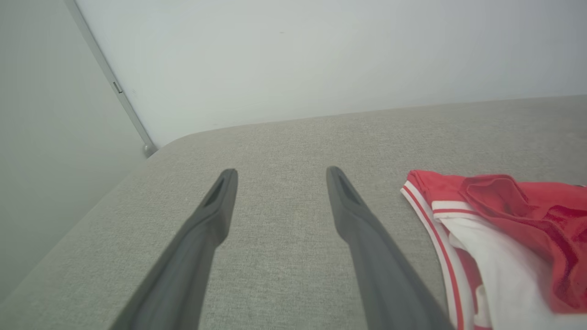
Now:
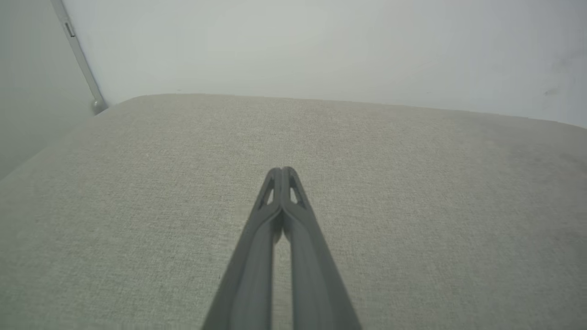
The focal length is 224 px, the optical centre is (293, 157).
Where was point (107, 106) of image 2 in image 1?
[157, 149]
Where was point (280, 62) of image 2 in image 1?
[306, 81]
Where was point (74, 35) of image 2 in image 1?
[121, 91]
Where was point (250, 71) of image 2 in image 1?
[278, 95]
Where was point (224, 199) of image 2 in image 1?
[260, 242]
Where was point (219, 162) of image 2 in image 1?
[253, 200]
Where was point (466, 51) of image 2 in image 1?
[513, 30]
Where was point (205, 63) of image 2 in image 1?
[236, 96]
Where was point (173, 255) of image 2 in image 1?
[213, 311]
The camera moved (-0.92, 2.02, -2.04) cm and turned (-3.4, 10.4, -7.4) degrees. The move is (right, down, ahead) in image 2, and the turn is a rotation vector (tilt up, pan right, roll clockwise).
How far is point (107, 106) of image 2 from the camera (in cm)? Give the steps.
Same point in image 1: (157, 149)
Lens distortion: too large to triangulate
Depth ≈ 76.3 cm
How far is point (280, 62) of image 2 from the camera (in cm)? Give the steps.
Same point in image 1: (306, 81)
Lens distortion: small
With the camera's turn undone = (306, 81) rotated by (3.4, -10.4, 7.4) degrees = (276, 65)
Disparity in x = 276 - 280 = -4 px, too small to triangulate
Depth ≈ 62.6 cm
